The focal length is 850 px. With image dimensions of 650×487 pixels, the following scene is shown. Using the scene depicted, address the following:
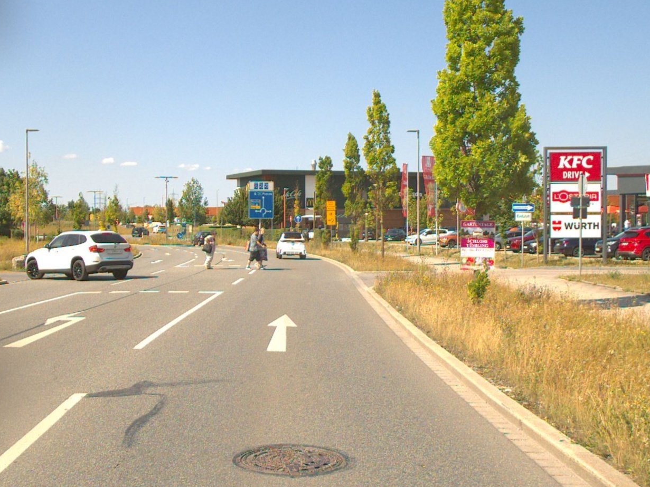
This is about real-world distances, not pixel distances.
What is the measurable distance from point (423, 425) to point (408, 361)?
3.38 metres

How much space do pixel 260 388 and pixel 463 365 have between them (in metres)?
2.35

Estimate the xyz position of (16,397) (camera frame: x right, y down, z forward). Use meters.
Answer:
(-2.80, 1.33, 7.63)

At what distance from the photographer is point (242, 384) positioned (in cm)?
848

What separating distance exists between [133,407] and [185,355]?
9.79 ft

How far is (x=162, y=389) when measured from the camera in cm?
818

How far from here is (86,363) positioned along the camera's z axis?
9726 mm

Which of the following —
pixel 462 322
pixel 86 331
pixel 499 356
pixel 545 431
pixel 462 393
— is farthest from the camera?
pixel 86 331

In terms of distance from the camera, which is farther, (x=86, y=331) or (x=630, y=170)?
(x=630, y=170)

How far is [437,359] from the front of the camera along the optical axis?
408 inches

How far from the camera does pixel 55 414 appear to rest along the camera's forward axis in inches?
272

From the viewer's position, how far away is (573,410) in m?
6.66

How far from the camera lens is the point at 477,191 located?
1530 cm

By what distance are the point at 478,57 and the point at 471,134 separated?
1.72m

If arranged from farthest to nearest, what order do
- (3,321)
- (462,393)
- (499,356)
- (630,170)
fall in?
(630,170)
(3,321)
(499,356)
(462,393)

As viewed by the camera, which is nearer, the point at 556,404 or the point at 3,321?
the point at 556,404

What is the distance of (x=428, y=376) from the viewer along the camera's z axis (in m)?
9.07

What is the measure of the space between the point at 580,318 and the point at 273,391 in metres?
5.83

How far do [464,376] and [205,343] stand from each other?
13.0ft

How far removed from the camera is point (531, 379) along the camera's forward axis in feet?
26.9

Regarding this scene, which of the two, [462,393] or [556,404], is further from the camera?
[462,393]

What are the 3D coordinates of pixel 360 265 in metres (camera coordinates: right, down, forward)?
(1.43, 0.85, 34.26)

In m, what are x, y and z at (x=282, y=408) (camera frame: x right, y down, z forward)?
(-0.37, 1.35, 7.34)
